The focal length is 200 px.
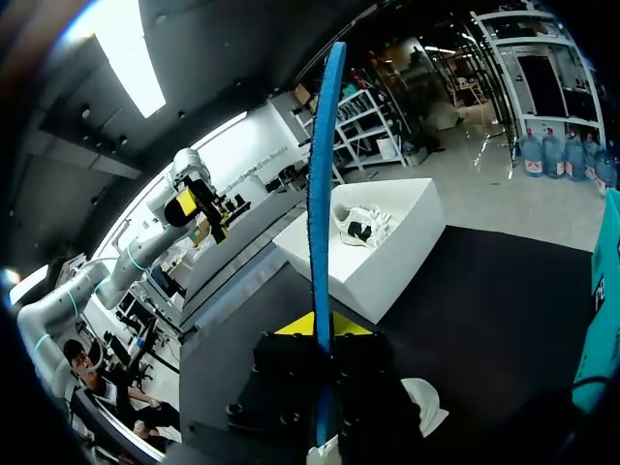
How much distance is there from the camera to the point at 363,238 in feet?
1.785

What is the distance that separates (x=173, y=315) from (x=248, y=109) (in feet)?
14.606

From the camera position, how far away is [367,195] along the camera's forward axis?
1.923ft

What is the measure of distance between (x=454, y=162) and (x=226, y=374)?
3092mm

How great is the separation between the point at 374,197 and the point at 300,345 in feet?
1.763

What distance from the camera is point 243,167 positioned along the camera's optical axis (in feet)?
13.537

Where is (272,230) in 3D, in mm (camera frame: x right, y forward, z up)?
(-319, 1228, 52)

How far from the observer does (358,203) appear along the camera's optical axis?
0.625m

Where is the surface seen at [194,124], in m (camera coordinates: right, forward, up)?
(-2.902, 3.325, 2.539)

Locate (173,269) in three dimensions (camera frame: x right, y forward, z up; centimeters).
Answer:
(-312.8, 335.6, -65.2)

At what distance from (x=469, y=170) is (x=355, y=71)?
6.876 ft

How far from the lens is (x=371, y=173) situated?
137.33 inches

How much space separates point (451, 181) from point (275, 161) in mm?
3759

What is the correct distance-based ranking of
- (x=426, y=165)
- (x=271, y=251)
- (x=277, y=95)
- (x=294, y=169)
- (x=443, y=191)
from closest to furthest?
(x=271, y=251), (x=443, y=191), (x=426, y=165), (x=294, y=169), (x=277, y=95)

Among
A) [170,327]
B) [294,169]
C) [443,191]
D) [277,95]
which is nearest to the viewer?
[170,327]

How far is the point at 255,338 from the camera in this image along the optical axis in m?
0.510

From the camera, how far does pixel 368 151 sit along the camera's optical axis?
3972mm

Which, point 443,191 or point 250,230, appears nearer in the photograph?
point 250,230

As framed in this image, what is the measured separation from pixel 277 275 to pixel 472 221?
157.3 cm

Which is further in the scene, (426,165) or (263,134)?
(263,134)

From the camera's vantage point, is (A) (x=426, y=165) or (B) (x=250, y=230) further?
(A) (x=426, y=165)

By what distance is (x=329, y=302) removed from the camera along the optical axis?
0.480 m

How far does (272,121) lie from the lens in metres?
4.248
